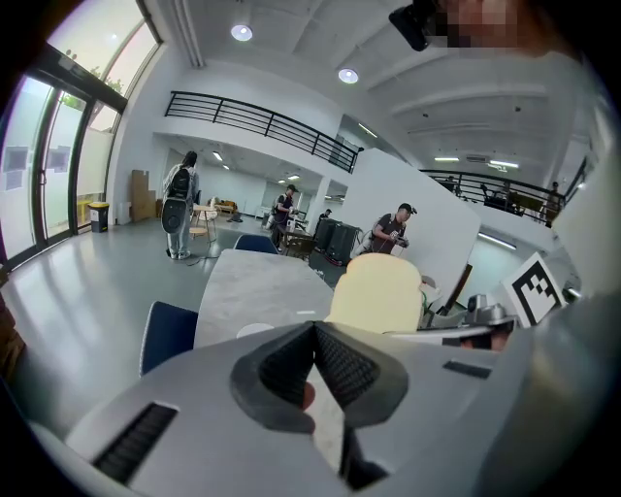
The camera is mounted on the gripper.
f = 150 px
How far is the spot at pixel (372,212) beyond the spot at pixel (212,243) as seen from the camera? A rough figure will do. About 0.7 metres further away.
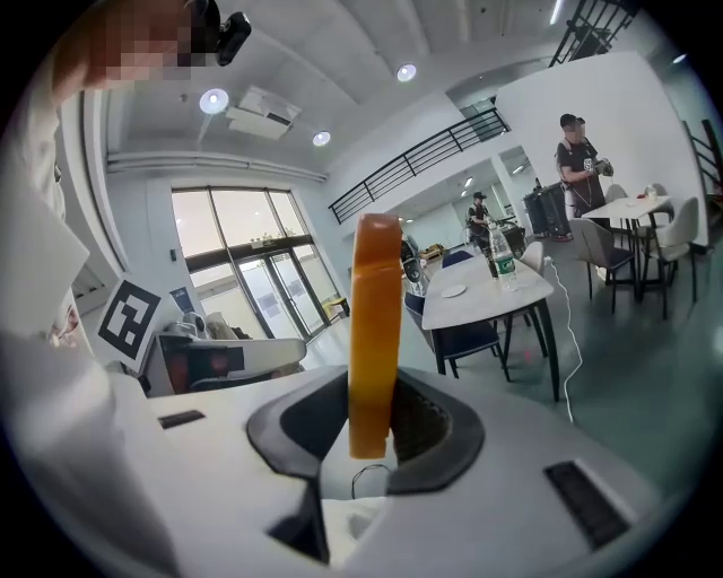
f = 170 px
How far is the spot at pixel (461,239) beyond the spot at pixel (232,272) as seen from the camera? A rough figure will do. About 4.8 metres further away.
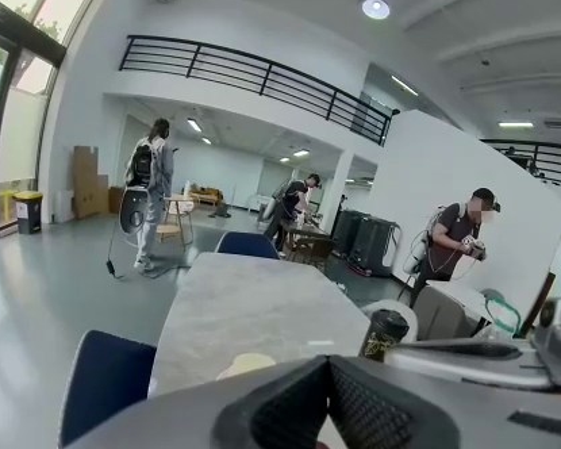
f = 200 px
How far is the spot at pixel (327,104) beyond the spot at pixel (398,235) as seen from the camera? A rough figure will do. About 0.9 metres further away.
